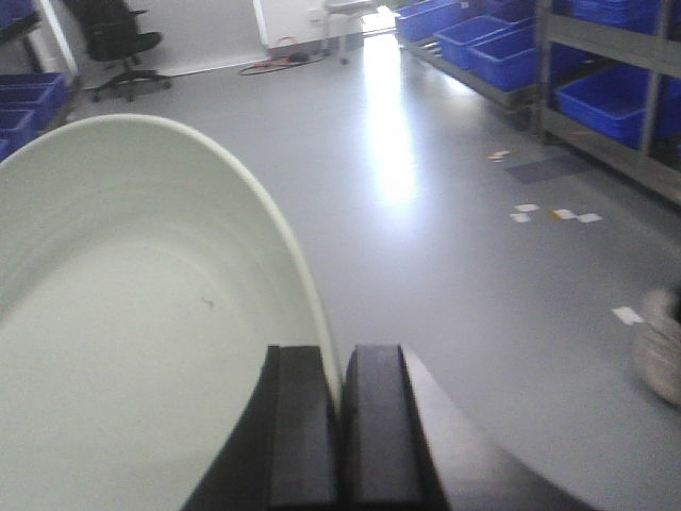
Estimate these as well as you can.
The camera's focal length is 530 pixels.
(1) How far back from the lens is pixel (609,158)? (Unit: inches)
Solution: 83 in.
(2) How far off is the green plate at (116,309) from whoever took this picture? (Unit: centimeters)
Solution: 22 cm.
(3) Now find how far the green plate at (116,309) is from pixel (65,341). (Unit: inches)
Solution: 1 in.
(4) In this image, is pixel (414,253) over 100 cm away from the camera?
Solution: Yep.
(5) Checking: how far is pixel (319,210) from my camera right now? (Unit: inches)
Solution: 88 in.
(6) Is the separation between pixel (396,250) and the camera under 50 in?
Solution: Nope.
